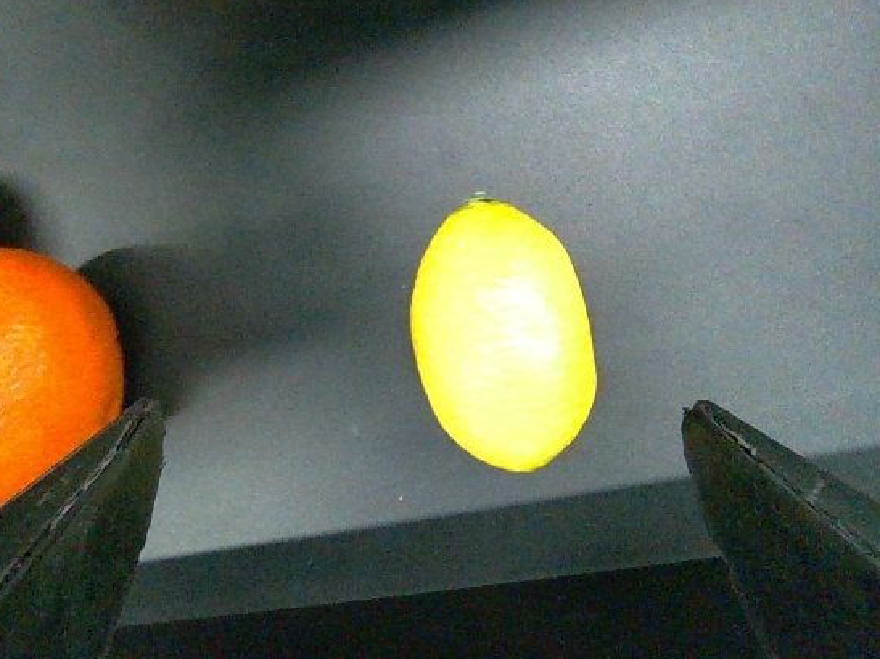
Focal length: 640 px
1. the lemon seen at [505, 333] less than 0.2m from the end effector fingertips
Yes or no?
yes
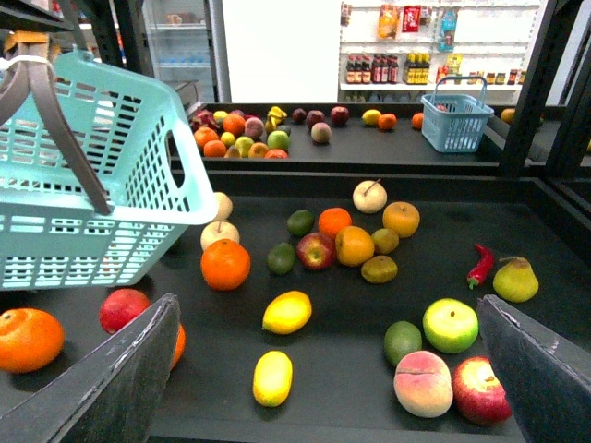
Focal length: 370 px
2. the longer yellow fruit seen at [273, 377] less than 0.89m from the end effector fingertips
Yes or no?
yes
